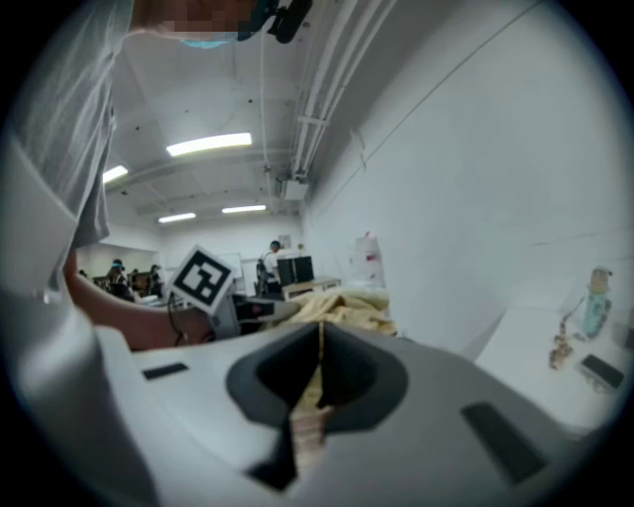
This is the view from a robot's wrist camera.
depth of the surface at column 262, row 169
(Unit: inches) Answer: The camera is 128.0 inches from the surface at column 262, row 169.
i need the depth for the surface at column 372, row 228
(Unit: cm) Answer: Looks like 158.2 centimetres.
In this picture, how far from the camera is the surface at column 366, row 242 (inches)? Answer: The surface at column 366, row 242 sits about 60.0 inches away.
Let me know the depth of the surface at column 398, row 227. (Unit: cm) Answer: Estimated at 121.8 centimetres.
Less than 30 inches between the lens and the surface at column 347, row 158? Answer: No.
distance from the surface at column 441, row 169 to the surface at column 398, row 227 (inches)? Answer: It's about 22.9 inches.
